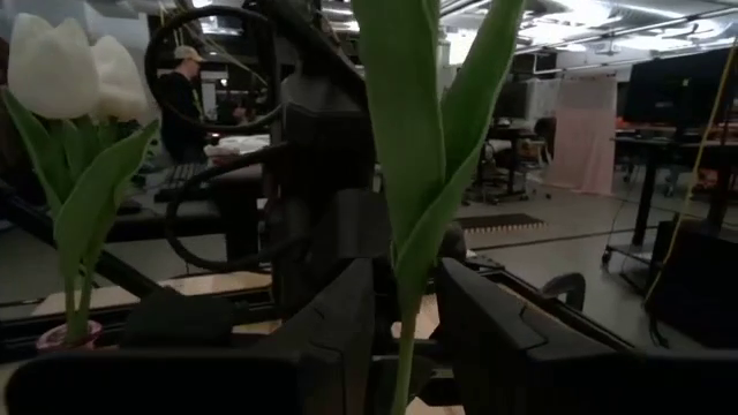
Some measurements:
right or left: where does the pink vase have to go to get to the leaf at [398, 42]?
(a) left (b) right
b
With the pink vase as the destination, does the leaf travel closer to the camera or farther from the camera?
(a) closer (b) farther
b
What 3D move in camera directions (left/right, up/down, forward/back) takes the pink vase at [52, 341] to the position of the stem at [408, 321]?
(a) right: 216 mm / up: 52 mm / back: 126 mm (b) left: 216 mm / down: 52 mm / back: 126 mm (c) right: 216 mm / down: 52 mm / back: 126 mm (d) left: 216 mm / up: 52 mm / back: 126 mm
a
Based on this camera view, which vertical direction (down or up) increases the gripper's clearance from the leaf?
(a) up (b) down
b
